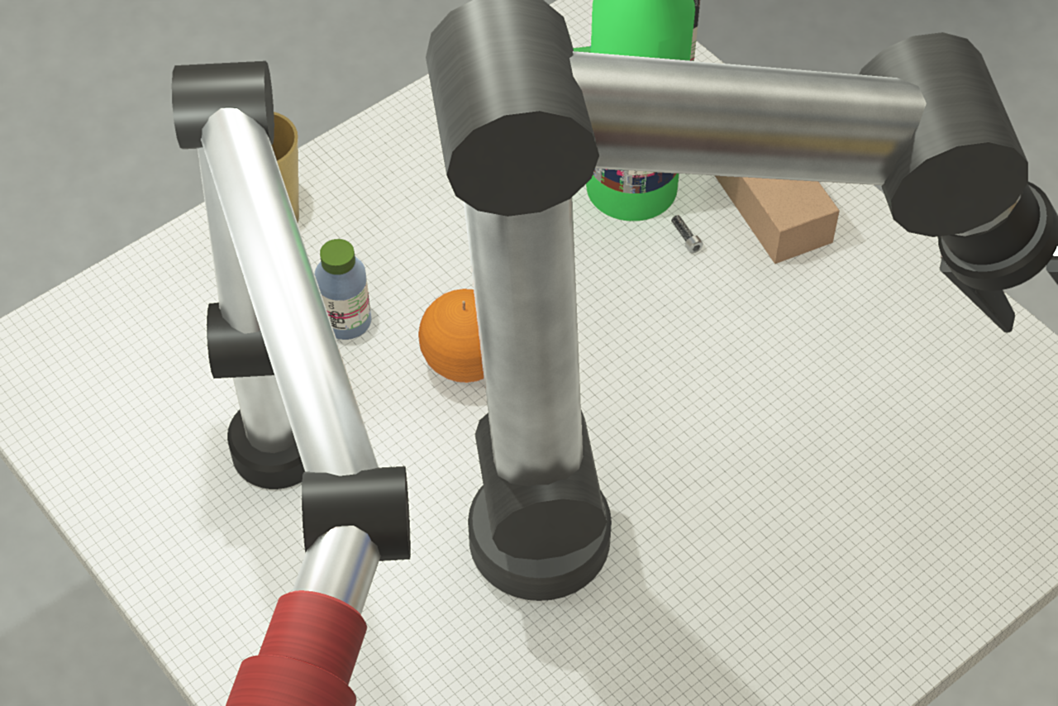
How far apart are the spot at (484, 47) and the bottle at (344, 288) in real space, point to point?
0.55 m

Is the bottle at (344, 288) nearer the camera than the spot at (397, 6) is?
Yes

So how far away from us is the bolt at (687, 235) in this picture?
1.68 m

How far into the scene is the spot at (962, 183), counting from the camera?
1.14 m

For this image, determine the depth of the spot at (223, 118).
1.28 m

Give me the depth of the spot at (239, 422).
1.53 m

